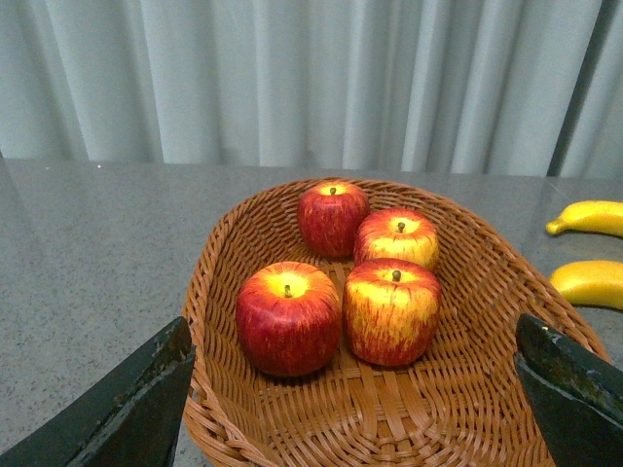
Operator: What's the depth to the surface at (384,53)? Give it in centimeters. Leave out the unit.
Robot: 58.6
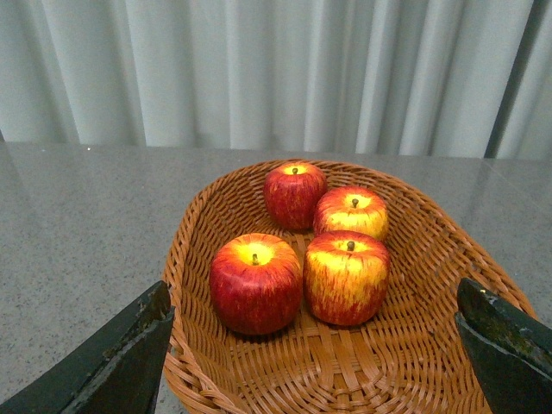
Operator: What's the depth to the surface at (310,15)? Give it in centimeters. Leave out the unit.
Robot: 55.2
